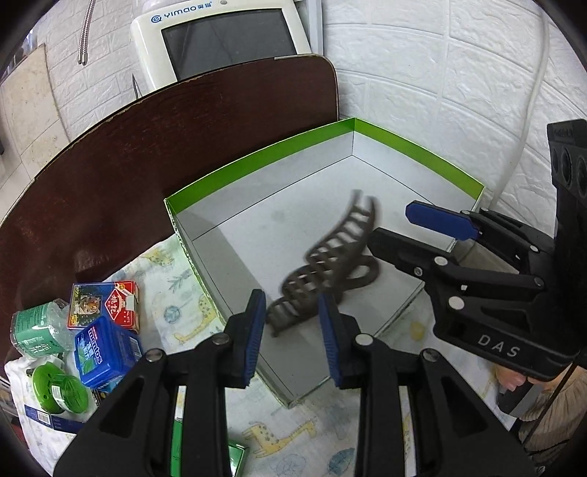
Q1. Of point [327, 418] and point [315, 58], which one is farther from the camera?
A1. point [315, 58]

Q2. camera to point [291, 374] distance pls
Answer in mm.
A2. approximately 148 millimeters

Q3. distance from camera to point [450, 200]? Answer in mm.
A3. approximately 224 millimeters

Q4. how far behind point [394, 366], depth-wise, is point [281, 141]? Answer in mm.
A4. approximately 174 millimeters

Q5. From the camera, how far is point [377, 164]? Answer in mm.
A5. approximately 297 millimeters

